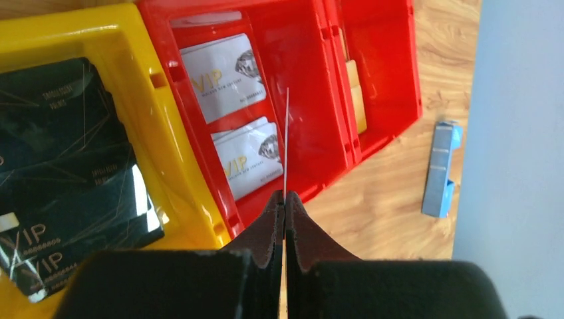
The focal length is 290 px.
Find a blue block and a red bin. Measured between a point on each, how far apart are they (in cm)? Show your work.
Blue block: pixel (440, 169), depth ~ 48.7 cm
Red bin: pixel (312, 100), depth ~ 23.4 cm
Offset across the image ~ 24.8 cm
Depth offset = 48.7 - 23.4 = 25.3 cm
Total distance = sqrt(offset across the image**2 + depth offset**2) = sqrt(24.8**2 + 25.3**2) = 35.4 cm
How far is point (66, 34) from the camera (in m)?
0.12
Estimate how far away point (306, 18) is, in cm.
20.0
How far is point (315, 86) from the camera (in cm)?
22.5
